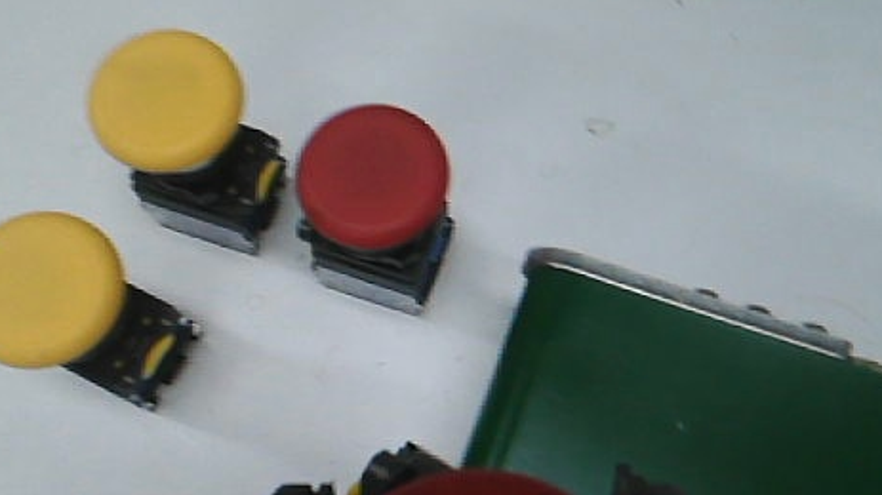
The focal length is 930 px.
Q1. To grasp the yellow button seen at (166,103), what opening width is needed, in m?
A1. Somewhere near 0.038 m.

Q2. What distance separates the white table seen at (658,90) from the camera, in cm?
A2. Roughly 31.9 cm from the viewpoint.

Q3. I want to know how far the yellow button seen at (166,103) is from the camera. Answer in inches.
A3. Around 9.2 in.

